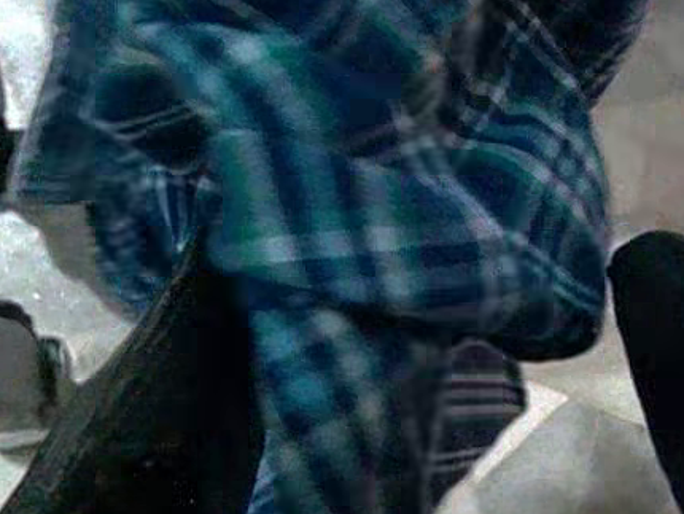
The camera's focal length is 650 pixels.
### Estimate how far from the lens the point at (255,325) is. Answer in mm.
Maybe 71 mm.

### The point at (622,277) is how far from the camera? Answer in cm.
Roughly 9.2 cm from the viewpoint.

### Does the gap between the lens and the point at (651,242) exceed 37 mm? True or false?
True

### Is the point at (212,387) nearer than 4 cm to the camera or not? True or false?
False

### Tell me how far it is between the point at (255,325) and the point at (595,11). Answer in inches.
I get 2.7 in.

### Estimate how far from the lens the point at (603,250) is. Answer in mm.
It's about 92 mm away.

